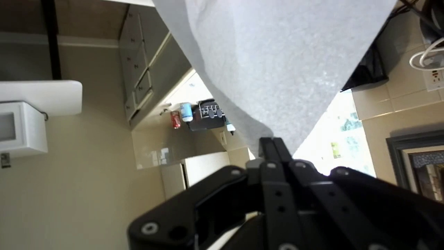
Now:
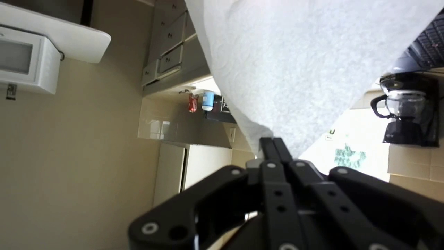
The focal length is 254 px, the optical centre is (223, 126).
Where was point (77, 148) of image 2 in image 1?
[83, 196]
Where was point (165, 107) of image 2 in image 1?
[156, 134]
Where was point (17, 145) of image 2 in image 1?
[25, 210]
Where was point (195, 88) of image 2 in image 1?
[170, 104]
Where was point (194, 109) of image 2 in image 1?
[178, 125]
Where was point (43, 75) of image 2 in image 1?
[30, 136]
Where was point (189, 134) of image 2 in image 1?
[185, 152]
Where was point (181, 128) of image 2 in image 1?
[176, 149]
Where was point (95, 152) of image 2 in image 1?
[101, 196]
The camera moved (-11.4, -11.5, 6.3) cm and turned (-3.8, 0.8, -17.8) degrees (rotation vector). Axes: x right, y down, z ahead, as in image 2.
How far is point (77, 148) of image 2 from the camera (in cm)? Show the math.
Match in image 1: (83, 196)
Lens distortion: small
Corrected for the turn = (83, 196) rotated by (3.8, -0.8, 17.8) degrees = (68, 133)
Shift in y = 133 - 148 = -15 px
Pixels from centre = 133 - 126 = 7 px
Depth = (focal length * move down - pixels from centre * move ahead) / shift = (254 * (-11.5) - 7 * 6.3) / (-15) = (-2921 - 44.1) / (-15) = -2965.1 / (-15) = 197.7 cm
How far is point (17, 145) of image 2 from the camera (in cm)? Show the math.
Match in image 1: (25, 210)
Lens distortion: small
Corrected for the turn = (25, 210) rotated by (3.8, -0.8, 17.8) degrees = (8, 128)
Shift in y = 128 - 145 = -17 px
Pixels from centre = 128 - 126 = 2 px
Depth = (focal length * move down - pixels from centre * move ahead) / shift = (254 * (-11.5) - 2 * 6.3) / (-17) = (-2921 - 12.6) / (-17) = -2933.6 / (-17) = 172.6 cm
